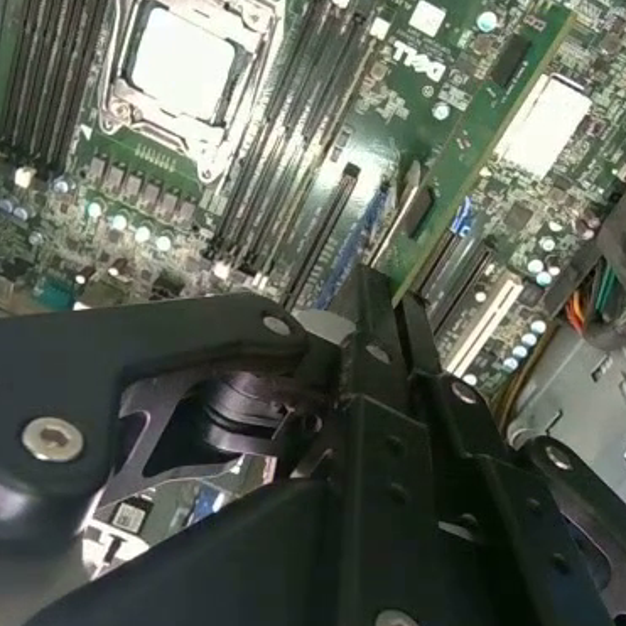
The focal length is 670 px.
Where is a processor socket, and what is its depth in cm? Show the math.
Location: (193, 43)
Endpoints: (110, 45), (263, 90)
Apparent size = sqrt((263 - 110)**2 + (90 - 45)**2) = 159 px
Actual size ~ 7.6 cm
Distance = focal length * actual size / apparent size = 670 * 7.6 / 159 = 32.0 cm
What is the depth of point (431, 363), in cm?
13.8
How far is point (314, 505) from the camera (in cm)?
8.4
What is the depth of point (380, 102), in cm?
32.5
